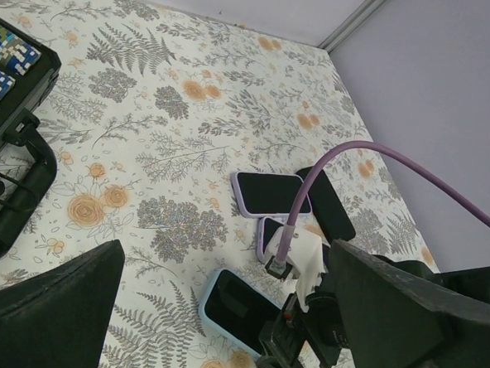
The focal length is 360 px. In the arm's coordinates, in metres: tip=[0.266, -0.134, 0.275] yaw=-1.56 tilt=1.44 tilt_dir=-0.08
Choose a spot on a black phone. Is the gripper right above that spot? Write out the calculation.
Black phone: at (264, 191)
Spot straight below the gripper: (75, 341)
Gap right in the image ≈ 0.233 m
Gap up in the image ≈ 0.247 m
Image right, in the arm's axes = (cos(yaw), sin(yaw)) = (cos(-1.56), sin(-1.56)) = (0.011, -1.000)
Image up, in the arm's axes = (-sin(yaw), cos(yaw)) = (1.000, 0.011)
Move = gap right × image right + gap up × image up = 0.233 × (0.011, -1.000) + 0.247 × (1.000, 0.011) = (0.250, -0.230) m
Target = tip + move = (0.266, -0.134) + (0.250, -0.230) = (0.516, -0.364) m
Distance to move = √(0.250² + (-0.230)²) = 0.340 m
Lined up (within 0.02 m)? 0.340 ≥ 0.02, so no
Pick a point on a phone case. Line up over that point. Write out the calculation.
Phone case: at (205, 319)
Spot straight below the gripper: (75, 341)
Gap right in the image ≈ 0.139 m
Gap up in the image ≈ 0.037 m
Image right, in the arm's axes = (cos(yaw), sin(yaw)) = (cos(-1.56), sin(-1.56)) = (0.011, -1.000)
Image up, in the arm's axes = (-sin(yaw), cos(yaw)) = (1.000, 0.011)
Move = gap right × image right + gap up × image up = 0.139 × (0.011, -1.000) + 0.037 × (1.000, 0.011) = (0.039, -0.139) m
Target = tip + move = (0.266, -0.134) + (0.039, -0.139) = (0.305, -0.273) m
Distance to move = √(0.039² + (-0.139)²) = 0.144 m
Lined up before the move (within 0.02 m)? 0.144 ≥ 0.02, so no
